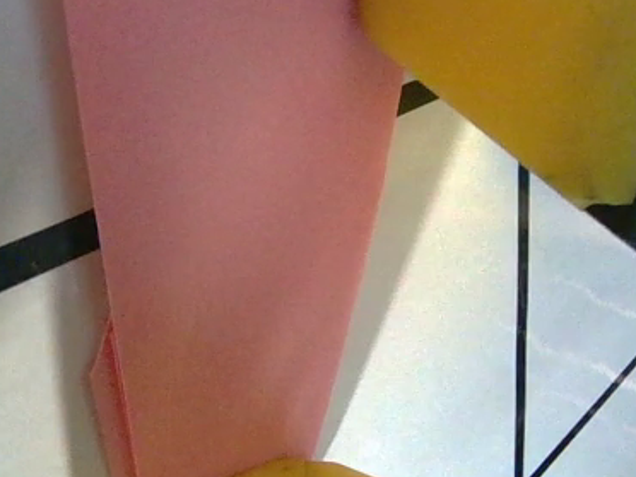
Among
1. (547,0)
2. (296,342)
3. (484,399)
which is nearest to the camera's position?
(547,0)

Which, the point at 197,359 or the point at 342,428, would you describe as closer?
the point at 197,359

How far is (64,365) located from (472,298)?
7.5cm

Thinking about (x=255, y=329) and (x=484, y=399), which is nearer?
(x=255, y=329)

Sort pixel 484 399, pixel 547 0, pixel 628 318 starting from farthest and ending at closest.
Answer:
pixel 628 318 > pixel 484 399 > pixel 547 0

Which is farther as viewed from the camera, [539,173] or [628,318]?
[628,318]

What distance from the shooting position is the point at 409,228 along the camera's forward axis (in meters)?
0.101

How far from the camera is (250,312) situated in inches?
3.17

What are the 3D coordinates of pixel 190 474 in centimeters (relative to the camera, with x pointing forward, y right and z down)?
(7.9, -1.5, 2.8)

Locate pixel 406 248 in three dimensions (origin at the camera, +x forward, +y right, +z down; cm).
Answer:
(10.1, 1.3, 0.2)

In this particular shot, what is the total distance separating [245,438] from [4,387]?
0.033 meters

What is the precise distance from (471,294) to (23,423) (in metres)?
0.078

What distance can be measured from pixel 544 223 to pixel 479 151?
31 mm

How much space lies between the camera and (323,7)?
0.078 metres

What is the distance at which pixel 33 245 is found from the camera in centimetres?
6.0

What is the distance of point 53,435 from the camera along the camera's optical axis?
6.6cm

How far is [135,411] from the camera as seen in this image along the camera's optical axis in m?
0.071

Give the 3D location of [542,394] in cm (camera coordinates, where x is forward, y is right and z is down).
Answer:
(15.2, 5.0, 3.5)

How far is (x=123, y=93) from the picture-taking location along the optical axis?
2.45 inches

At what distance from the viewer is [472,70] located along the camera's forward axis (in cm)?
6.9

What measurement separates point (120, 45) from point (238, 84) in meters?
0.014

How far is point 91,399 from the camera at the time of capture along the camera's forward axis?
68mm

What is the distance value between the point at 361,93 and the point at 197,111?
2.5 cm
